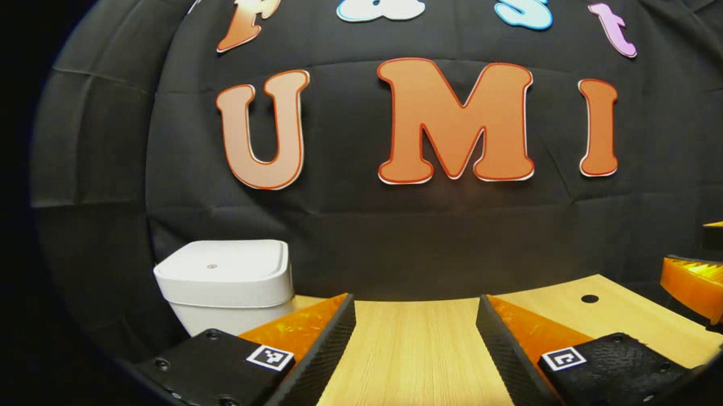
<question>The light wooden table at x=412, y=366 is how far from the camera? Roughly is fine. Write numbers in words.</question>
<answer>thirty-three centimetres</answer>
<question>How far does the camera sit from the surface at x=565, y=268? Roughly is fine. Write numbers in words.</question>
<answer>forty-eight centimetres</answer>
<question>Camera distance of the surface at x=469, y=168? Roughly is fine. Write numbers in words.</question>
<answer>forty-four centimetres</answer>
<question>What is the true 3D distance from the light wooden table at x=412, y=366 to the surface at x=199, y=184? Roughly is fine. Write numbers in words.</question>
<answer>sixty centimetres</answer>
<question>Tell me the distance between the camera and the surface at x=308, y=137. Roughly is fine. Write numbers in words.</question>
<answer>forty-seven centimetres</answer>
<question>What's the range from the camera to the surface at x=277, y=148? Roughly is fine. Write numbers in words.</question>
<answer>forty-nine centimetres</answer>
